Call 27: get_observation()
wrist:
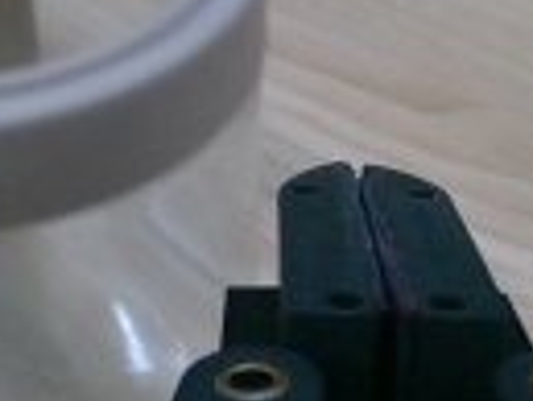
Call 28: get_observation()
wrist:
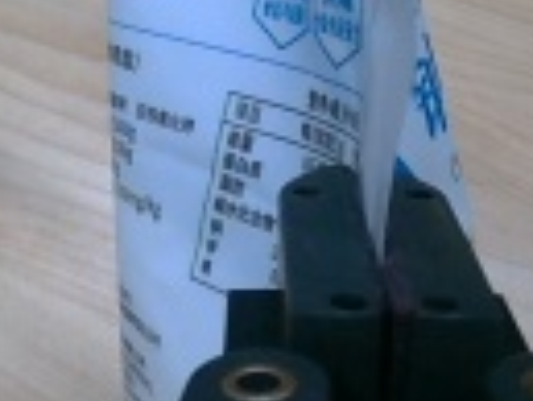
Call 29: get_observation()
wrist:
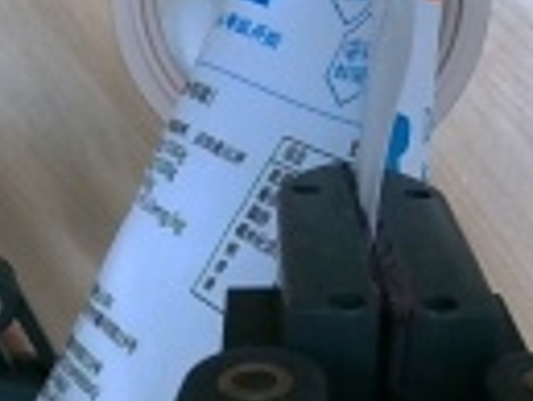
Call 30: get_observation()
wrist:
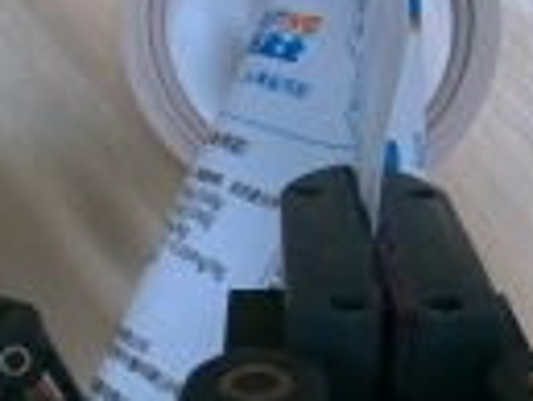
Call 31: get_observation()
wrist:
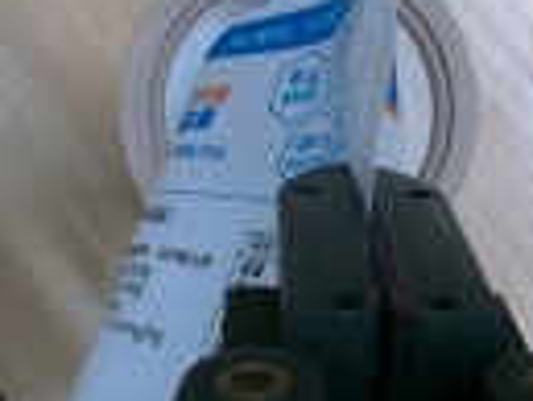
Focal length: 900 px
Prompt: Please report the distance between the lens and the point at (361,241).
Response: Roughly 96 mm

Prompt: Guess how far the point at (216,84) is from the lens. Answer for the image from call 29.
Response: Roughly 144 mm

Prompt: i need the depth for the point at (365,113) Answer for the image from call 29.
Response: Roughly 130 mm

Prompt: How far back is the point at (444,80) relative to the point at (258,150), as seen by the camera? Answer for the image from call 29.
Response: Roughly 44 mm

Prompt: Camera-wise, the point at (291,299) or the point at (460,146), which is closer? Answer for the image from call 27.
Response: The point at (291,299)

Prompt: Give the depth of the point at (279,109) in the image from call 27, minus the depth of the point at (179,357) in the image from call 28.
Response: 88 mm

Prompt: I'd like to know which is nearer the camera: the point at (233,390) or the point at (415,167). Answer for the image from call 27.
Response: The point at (233,390)

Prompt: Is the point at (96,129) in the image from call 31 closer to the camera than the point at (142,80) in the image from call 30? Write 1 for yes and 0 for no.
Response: 0

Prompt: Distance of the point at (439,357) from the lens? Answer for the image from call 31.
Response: Roughly 80 mm

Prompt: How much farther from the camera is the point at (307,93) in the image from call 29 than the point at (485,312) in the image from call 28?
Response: 61 mm

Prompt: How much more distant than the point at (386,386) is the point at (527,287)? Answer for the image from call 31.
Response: Roughly 214 mm

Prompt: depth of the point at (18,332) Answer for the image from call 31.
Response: Roughly 283 mm

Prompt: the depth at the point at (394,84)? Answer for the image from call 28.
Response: Roughly 101 mm

